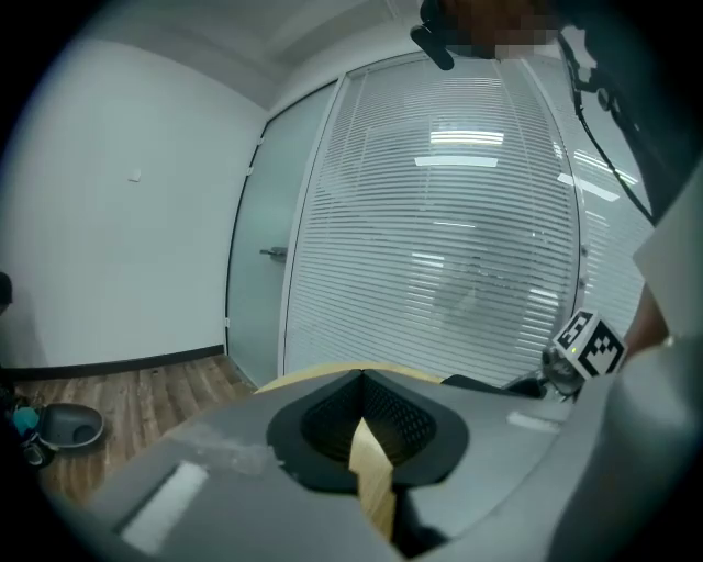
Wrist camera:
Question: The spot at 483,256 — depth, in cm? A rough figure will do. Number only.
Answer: 41

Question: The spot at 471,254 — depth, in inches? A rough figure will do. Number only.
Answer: 17

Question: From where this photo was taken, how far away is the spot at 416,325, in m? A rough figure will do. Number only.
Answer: 0.51

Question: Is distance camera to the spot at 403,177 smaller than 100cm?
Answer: yes

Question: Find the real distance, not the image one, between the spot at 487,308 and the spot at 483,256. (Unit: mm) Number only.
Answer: 156

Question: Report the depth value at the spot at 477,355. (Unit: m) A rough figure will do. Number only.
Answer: 0.41

